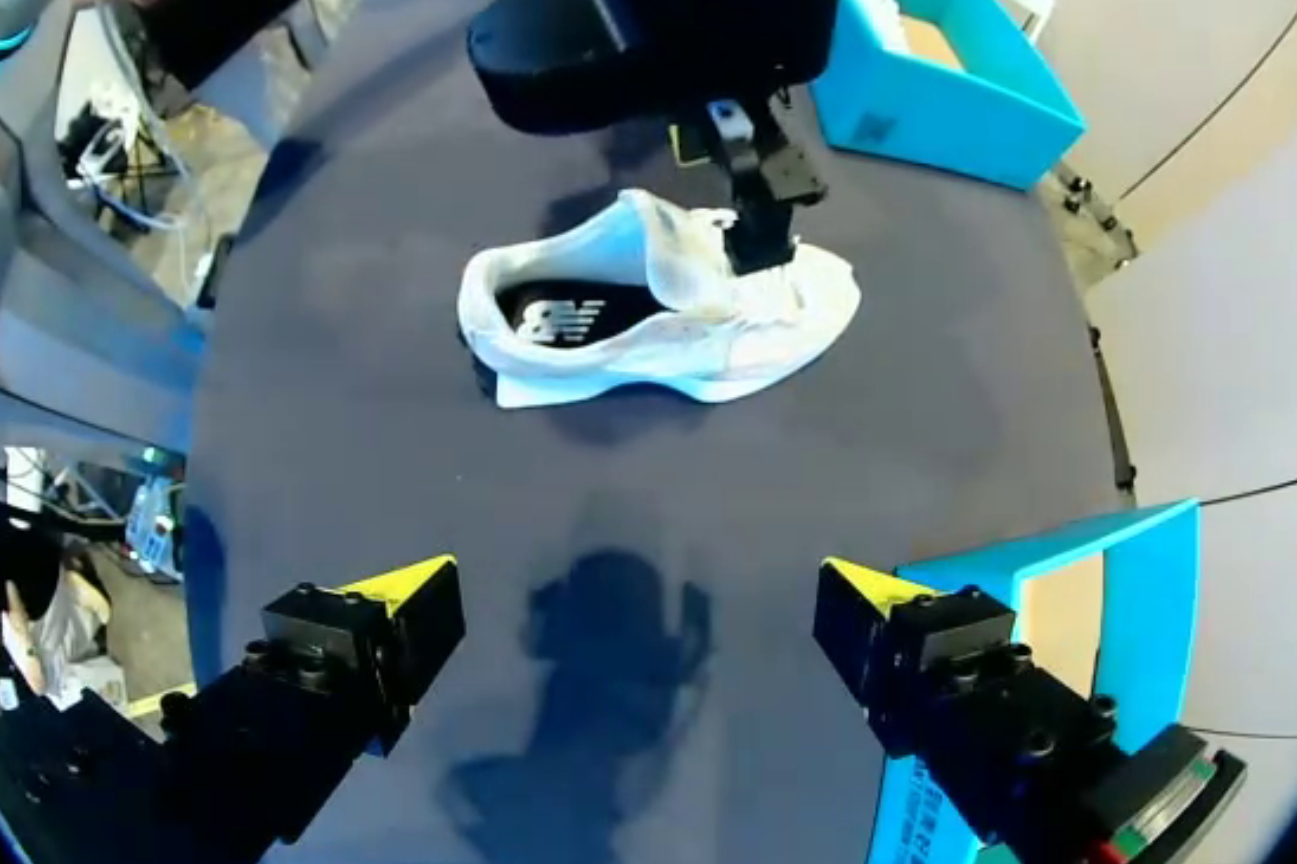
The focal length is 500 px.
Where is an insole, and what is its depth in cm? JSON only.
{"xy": [557, 313], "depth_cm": 33.9}
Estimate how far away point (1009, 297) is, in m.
0.417
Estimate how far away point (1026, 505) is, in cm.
35.8
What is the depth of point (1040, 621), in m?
0.201
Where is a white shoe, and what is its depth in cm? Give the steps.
Position in the image: (633, 299)
Endpoints: (655, 196), (661, 383)
Apparent size = sqrt((661 - 655)^2 + (383 - 196)^2) = 187 px
Actual size: about 11.9 cm
Distance from the camera = focal length * actual size / apparent size = 500 * 11.9 / 187 = 31.8 cm
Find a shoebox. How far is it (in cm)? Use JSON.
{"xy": [973, 105], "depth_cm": 35.2}
